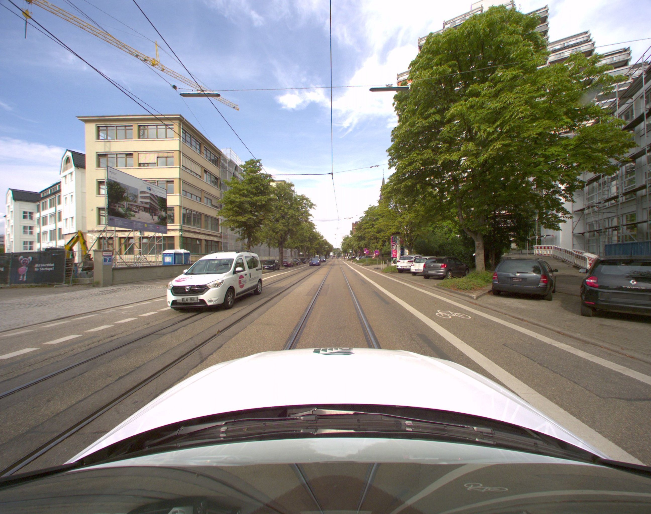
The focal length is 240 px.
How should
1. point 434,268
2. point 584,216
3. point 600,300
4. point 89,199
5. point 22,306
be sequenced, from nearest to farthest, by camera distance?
point 600,300, point 22,306, point 434,268, point 584,216, point 89,199

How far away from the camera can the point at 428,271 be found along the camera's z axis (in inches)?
610

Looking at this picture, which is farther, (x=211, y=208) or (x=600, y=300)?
(x=211, y=208)

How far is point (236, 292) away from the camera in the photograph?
7.85m

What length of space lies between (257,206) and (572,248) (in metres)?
29.7

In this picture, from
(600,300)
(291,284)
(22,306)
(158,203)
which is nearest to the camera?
(600,300)

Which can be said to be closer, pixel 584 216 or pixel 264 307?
pixel 264 307

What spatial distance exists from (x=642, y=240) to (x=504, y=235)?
7.38 m

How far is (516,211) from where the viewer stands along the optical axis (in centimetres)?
1535

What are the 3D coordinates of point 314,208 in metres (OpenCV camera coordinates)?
(-2.33, -7.02, 36.51)

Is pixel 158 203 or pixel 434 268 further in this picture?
pixel 158 203

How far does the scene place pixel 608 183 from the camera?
18.7 m

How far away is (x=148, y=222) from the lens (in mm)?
17346

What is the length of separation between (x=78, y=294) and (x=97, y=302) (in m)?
2.55

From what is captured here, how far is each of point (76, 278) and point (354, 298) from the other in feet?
54.6

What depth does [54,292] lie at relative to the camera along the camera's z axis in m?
11.4

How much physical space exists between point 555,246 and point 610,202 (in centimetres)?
550

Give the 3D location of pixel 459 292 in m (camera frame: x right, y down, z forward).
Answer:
(5.02, 1.41, 9.44)

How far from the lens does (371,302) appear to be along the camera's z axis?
317 inches

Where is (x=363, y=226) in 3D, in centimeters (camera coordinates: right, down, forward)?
(607, -517, 4402)

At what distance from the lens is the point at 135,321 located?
596 centimetres

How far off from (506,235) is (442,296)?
39.4ft

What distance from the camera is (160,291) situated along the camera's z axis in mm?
12562
